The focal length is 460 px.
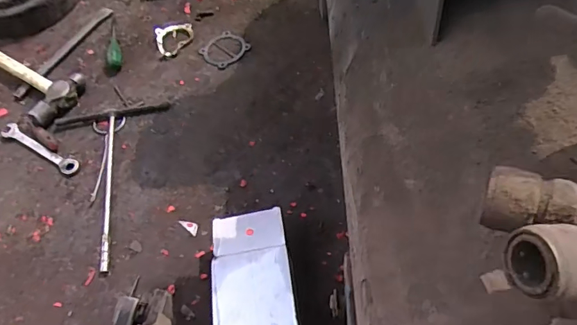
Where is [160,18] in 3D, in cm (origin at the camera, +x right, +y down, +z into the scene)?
(-28.1, -31.7, 102.3)

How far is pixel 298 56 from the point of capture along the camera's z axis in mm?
918

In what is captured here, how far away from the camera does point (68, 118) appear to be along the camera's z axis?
85.7 cm

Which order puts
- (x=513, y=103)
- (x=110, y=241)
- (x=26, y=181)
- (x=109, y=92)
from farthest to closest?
(x=109, y=92), (x=26, y=181), (x=110, y=241), (x=513, y=103)

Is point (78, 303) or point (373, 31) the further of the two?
point (78, 303)

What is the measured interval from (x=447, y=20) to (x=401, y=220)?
5.91 inches

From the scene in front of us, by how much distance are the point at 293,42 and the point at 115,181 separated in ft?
1.440

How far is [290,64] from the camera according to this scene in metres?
0.909

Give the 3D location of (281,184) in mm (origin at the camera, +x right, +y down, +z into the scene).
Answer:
(-12, 34, 746)

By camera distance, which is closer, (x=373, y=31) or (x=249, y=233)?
(x=373, y=31)

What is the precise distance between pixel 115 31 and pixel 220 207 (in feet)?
1.746

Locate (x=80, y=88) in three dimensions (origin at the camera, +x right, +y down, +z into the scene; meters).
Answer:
(-0.398, -0.142, 0.890)

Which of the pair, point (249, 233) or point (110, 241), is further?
point (110, 241)

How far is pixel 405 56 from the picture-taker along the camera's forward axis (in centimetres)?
35.5

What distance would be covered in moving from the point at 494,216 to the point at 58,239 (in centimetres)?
71.3

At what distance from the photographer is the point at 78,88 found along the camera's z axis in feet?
2.905

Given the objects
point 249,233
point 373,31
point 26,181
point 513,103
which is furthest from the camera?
point 26,181

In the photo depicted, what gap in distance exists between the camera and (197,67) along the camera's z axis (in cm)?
91.8

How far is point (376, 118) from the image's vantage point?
1.174ft

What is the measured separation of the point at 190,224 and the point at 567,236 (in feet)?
2.084

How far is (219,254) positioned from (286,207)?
0.468ft

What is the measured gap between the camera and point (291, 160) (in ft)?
2.506

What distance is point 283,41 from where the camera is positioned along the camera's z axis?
3.096 feet
